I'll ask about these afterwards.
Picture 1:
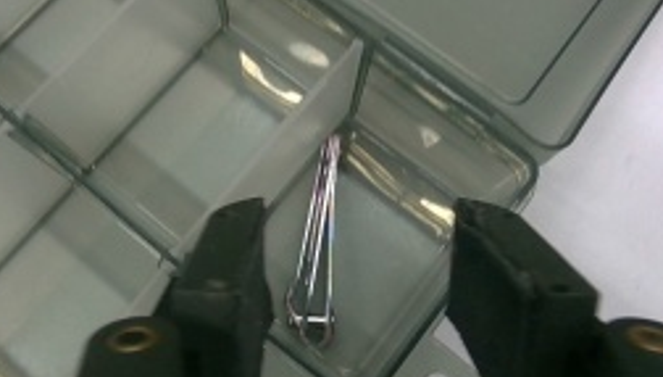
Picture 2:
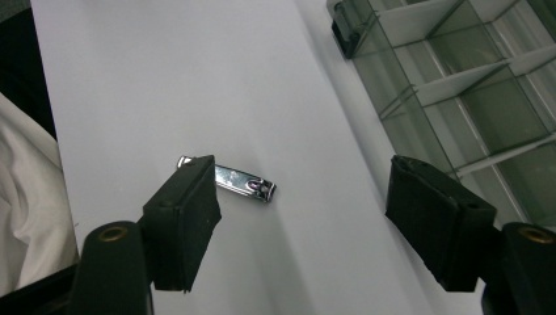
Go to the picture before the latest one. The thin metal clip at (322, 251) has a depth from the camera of 15.9 centimetres.
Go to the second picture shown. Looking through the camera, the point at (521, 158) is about 17.0 centimetres away.
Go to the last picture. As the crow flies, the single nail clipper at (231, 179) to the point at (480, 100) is 16.6 centimetres.
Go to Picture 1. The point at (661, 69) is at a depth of 18.0 centimetres.
